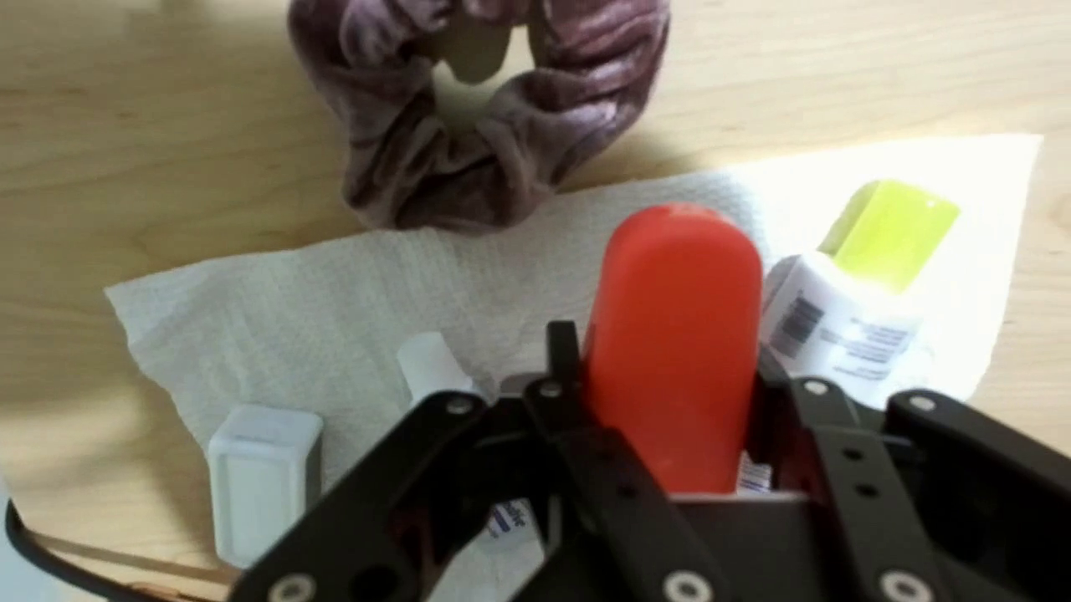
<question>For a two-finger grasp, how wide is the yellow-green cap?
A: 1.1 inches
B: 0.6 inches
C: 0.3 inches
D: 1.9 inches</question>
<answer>A</answer>
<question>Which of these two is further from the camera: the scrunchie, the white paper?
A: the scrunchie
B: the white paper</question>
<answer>B</answer>
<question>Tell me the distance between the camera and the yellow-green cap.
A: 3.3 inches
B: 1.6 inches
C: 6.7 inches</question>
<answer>C</answer>
